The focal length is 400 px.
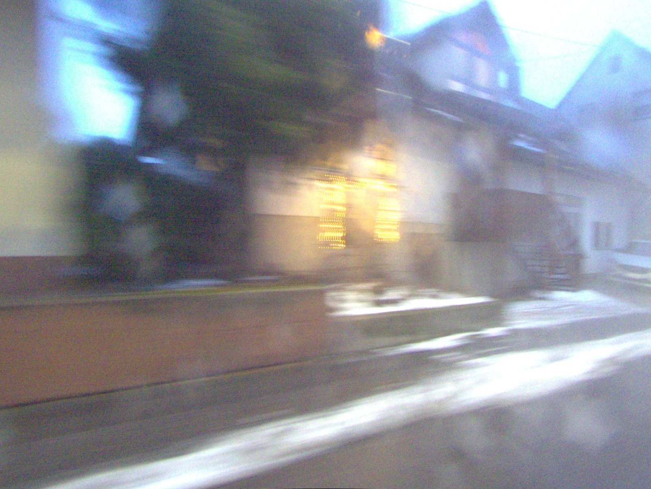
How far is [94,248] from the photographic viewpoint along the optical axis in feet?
15.5

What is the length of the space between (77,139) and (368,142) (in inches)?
128

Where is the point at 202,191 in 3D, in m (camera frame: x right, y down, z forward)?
(-2.49, -1.03, 8.15)

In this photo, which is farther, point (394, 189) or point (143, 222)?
point (394, 189)

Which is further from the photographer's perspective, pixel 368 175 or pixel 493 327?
pixel 368 175

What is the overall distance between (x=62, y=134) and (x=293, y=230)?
3.84 m

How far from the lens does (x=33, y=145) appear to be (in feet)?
13.6

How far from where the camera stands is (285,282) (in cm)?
479

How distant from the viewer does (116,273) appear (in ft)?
16.6

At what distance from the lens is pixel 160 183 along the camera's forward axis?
523cm

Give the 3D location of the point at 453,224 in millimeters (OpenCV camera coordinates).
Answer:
(3114, -471, 9734)

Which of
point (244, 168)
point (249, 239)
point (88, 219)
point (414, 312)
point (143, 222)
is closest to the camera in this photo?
point (88, 219)

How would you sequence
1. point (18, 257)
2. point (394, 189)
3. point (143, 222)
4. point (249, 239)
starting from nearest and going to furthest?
point (18, 257) → point (143, 222) → point (249, 239) → point (394, 189)

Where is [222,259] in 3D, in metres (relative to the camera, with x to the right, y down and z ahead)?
(-1.34, 0.19, 5.25)

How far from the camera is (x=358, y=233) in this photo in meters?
8.16

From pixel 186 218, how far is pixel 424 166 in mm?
6192

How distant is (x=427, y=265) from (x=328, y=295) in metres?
5.32

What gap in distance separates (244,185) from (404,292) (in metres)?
2.91

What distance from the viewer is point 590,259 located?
51.9 feet

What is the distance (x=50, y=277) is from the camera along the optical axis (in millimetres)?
4251

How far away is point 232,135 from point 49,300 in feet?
7.45

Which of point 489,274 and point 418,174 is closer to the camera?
point 418,174

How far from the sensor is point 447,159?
33.1ft
